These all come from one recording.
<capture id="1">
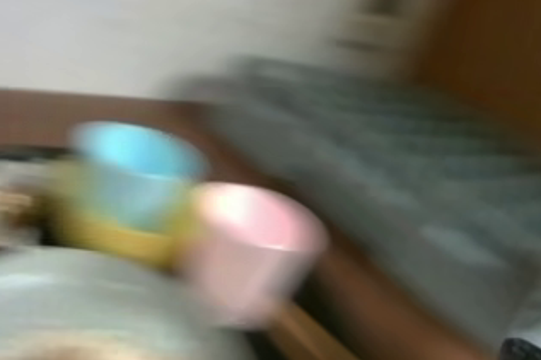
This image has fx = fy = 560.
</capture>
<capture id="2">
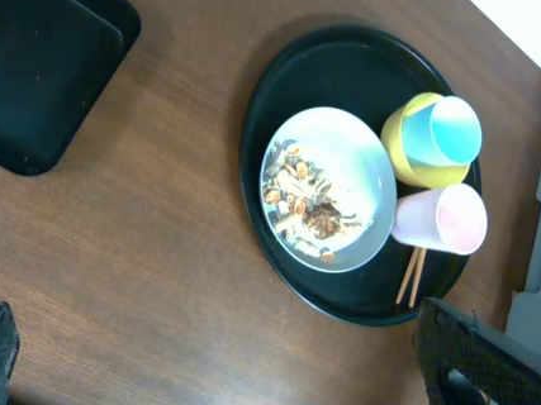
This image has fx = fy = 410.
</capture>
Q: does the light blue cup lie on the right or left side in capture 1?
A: Left.
